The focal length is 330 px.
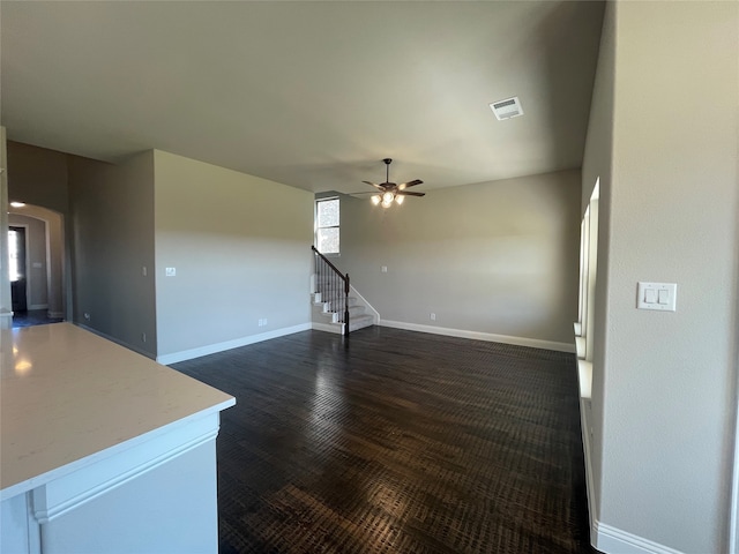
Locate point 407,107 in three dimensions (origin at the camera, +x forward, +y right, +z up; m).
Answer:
(2.92, 0.33, 1.49)

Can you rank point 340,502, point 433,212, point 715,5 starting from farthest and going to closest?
point 433,212 > point 340,502 > point 715,5

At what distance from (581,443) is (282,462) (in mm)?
2232

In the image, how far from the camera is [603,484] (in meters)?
1.60

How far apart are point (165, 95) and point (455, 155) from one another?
123 inches

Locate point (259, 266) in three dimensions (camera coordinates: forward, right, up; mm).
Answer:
(5535, -1847, 184)

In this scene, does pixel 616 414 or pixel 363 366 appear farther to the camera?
pixel 363 366

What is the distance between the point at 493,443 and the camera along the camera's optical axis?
253 cm

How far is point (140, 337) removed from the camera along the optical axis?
4.54 m

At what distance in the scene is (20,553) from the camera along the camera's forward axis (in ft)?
2.26

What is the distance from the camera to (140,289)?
4.46 meters

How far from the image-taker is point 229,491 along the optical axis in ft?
6.59

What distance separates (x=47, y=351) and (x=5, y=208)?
11.1ft

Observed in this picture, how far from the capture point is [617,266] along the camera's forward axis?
1.54 metres

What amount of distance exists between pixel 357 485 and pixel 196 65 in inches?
120

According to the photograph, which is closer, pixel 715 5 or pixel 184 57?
pixel 715 5

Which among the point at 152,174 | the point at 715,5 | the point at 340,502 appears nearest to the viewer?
the point at 715,5

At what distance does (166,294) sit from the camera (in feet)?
14.2

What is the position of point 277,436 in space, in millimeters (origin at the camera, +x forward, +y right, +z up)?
(2600, -722, -1258)

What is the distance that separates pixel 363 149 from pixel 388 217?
2.83 m

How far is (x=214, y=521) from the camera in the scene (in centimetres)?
106

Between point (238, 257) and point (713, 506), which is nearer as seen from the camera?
point (713, 506)

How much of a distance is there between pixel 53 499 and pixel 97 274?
6002mm
